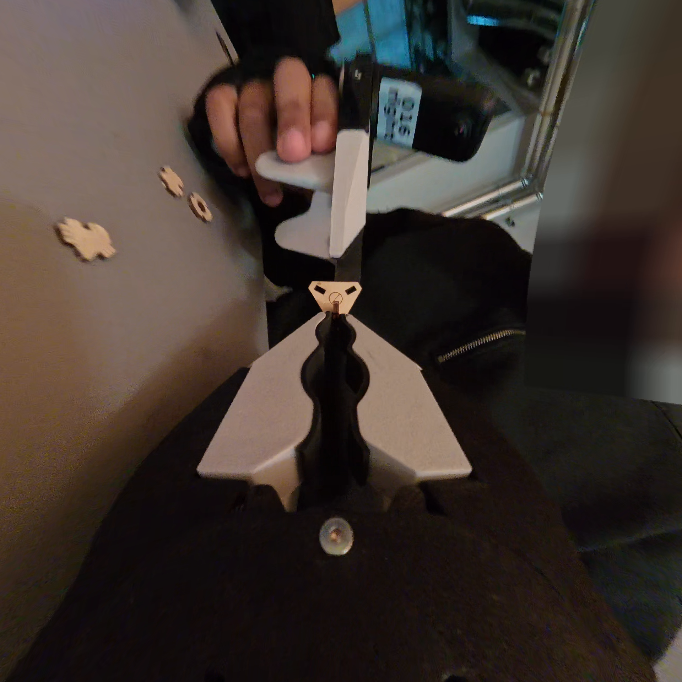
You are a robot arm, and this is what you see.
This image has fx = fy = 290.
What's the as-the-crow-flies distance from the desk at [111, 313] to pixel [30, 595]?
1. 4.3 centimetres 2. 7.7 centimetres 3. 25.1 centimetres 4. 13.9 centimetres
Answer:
2.
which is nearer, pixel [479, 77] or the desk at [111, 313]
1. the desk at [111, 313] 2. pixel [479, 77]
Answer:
1.
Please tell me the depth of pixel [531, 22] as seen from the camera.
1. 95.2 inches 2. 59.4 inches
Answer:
1.
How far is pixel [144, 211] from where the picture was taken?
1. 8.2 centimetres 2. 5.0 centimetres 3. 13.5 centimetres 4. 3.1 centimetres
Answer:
3.
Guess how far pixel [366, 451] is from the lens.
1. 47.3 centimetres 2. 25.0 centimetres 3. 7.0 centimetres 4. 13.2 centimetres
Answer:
3.
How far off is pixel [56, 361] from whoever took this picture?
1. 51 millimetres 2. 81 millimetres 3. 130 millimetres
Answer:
2.
